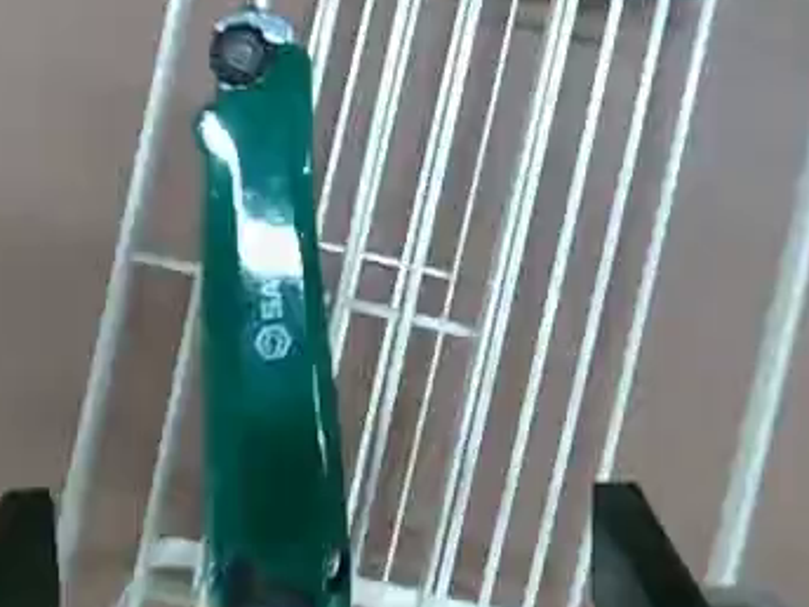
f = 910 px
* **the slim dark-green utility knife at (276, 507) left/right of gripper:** left
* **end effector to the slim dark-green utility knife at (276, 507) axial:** 62 millimeters
